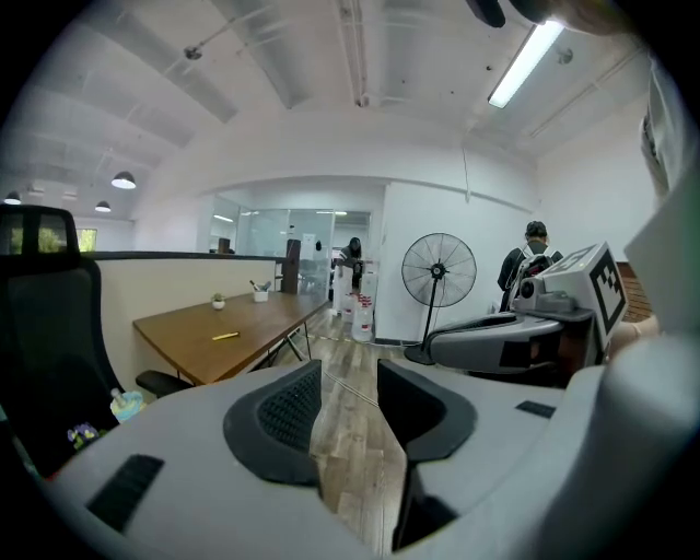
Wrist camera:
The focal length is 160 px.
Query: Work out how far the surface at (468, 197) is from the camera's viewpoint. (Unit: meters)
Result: 1.75 m.
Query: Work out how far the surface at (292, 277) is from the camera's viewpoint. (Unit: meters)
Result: 2.17 m.
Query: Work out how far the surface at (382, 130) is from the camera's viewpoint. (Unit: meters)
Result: 1.79 m.
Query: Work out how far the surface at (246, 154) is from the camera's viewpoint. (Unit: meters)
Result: 2.05 m.
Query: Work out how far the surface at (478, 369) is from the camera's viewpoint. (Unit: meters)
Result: 0.10 m.
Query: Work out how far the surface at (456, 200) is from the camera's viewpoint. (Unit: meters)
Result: 1.79 m.
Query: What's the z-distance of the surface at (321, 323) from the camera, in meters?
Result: 2.60 m.
